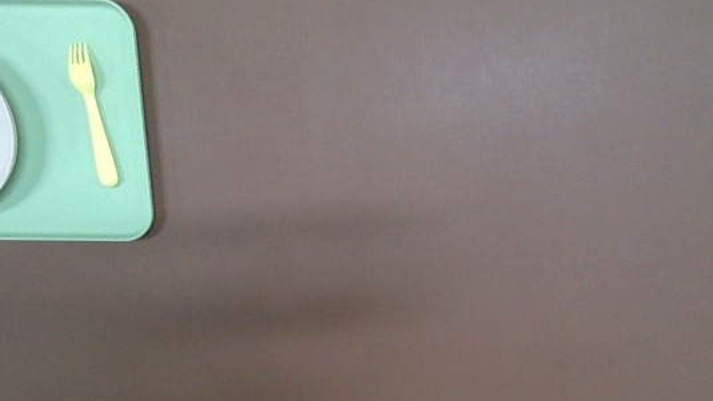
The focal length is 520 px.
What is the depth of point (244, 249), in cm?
62.0
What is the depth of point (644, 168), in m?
0.590
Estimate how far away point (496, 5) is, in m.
0.551
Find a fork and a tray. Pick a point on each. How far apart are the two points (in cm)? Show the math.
Fork: pixel (80, 69), depth ≈ 56.7 cm
Tray: pixel (53, 197), depth ≈ 60.4 cm
Difference across the image ≈ 14.8 cm
Depth difference = 60.4 - 56.7 = 3.7 cm
Distance = √(difference across the image² + depth difference²) = √(14.8² + 3.7²) = 15.3 cm
